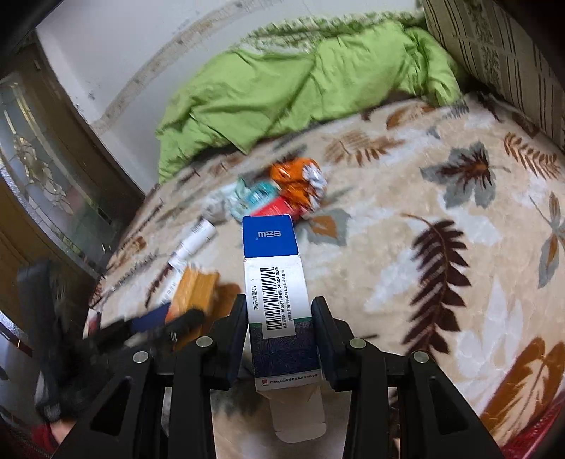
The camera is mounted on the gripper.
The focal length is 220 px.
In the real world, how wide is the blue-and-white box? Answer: ~3.3 centimeters
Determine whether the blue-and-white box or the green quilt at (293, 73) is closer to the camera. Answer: the blue-and-white box
